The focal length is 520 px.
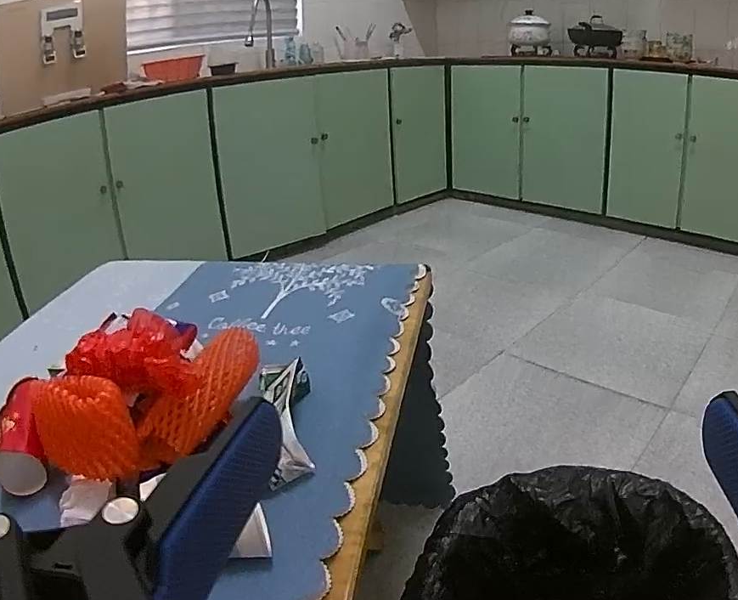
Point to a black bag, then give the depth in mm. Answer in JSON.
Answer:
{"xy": [577, 596], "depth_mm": 573}

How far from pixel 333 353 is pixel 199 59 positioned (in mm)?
1712

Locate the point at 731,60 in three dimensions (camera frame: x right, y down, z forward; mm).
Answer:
(1730, -1171, 1894)

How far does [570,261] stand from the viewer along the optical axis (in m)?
1.93

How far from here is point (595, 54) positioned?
2.15 meters

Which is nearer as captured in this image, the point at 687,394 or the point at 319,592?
the point at 319,592

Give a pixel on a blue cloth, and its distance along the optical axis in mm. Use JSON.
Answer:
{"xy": [289, 587], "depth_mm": 282}

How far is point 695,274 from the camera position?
1.70 m

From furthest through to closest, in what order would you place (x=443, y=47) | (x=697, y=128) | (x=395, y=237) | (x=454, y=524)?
1. (x=443, y=47)
2. (x=395, y=237)
3. (x=697, y=128)
4. (x=454, y=524)

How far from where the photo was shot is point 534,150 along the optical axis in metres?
2.38

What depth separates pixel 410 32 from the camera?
9.891ft

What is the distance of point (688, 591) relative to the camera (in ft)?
1.47

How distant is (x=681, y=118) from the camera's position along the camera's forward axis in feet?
5.82

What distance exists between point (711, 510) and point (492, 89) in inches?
87.42

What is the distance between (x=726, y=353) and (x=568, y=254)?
2.836 feet

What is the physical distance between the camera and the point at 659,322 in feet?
4.69

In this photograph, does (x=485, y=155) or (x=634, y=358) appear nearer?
(x=634, y=358)

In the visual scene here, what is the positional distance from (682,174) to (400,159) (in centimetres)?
136.3

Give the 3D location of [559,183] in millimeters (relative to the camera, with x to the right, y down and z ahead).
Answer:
(906, -557, 2342)
